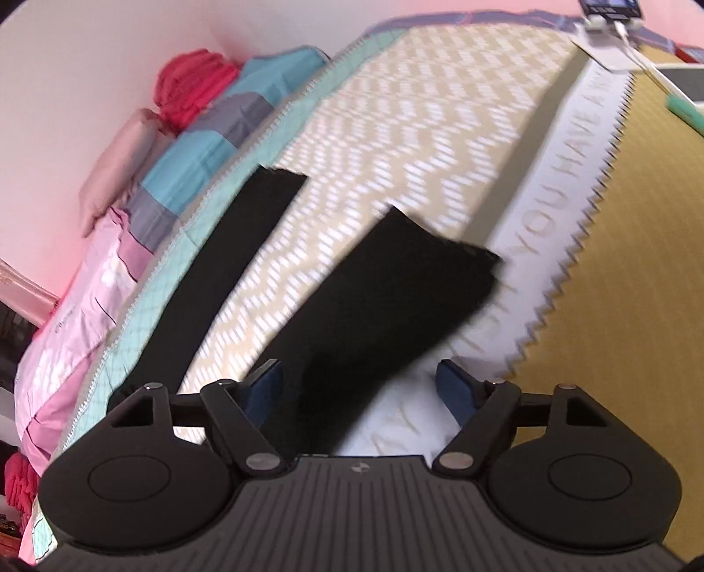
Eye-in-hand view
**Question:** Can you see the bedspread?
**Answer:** Yes.

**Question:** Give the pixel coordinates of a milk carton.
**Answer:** I can't find the milk carton in this picture.

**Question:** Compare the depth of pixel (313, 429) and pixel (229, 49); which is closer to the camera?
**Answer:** Pixel (313, 429).

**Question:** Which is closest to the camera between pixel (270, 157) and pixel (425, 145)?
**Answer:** Pixel (425, 145).

